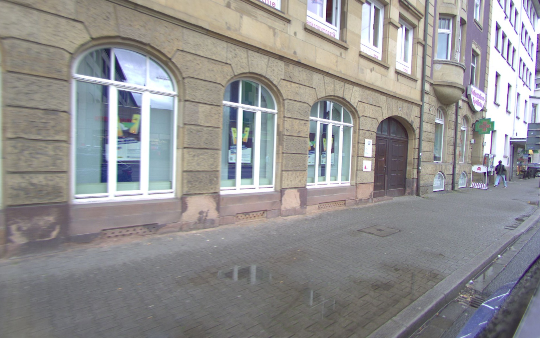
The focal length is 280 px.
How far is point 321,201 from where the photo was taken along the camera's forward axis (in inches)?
281

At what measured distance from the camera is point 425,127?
36.1 feet

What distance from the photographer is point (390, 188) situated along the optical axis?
10.1 metres

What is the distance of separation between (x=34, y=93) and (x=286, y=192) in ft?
15.1

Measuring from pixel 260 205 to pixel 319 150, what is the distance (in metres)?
2.43

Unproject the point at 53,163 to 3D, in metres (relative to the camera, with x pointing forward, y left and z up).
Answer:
(3.61, 2.75, 0.03)

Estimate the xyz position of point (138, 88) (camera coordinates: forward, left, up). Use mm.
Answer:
(4378, 2004, 1173)

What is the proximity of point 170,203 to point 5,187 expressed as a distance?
2025 millimetres

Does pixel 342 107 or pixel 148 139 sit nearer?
pixel 148 139

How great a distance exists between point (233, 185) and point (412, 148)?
8.20 metres

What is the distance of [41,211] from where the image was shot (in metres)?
3.53

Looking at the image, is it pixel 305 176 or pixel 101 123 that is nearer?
pixel 101 123

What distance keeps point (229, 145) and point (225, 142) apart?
11cm

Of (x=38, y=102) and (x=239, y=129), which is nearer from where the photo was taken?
(x=38, y=102)

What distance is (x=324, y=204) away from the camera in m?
7.29

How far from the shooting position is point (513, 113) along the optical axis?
70.4 feet

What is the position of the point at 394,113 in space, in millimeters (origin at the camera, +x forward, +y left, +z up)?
(9381, -4300, 1701)

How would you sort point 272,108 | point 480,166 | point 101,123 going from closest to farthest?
point 101,123, point 272,108, point 480,166

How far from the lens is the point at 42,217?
353 cm

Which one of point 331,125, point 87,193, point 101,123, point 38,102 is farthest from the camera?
point 331,125

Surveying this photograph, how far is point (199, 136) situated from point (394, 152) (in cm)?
785

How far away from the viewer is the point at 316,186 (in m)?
7.22

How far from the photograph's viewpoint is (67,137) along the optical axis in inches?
145
